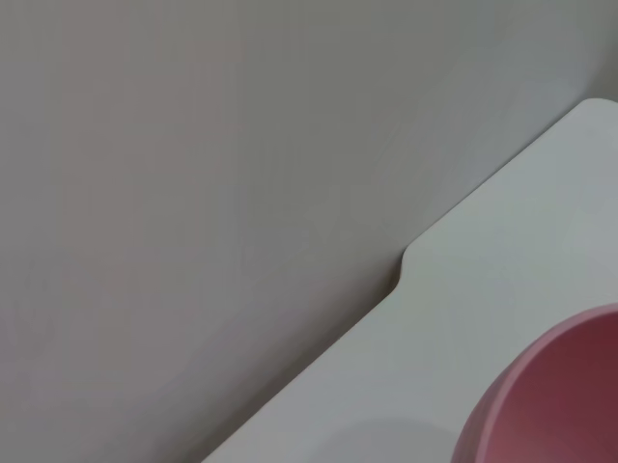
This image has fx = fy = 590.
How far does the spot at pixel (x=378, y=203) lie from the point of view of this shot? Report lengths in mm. 453 mm
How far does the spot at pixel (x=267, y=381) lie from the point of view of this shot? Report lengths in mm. 463 mm
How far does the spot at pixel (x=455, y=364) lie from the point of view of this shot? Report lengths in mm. 440 mm
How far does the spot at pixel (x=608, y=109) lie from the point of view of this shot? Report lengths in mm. 699 mm
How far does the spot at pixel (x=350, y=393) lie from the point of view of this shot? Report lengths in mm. 425 mm
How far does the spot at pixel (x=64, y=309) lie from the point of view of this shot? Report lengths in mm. 274 mm
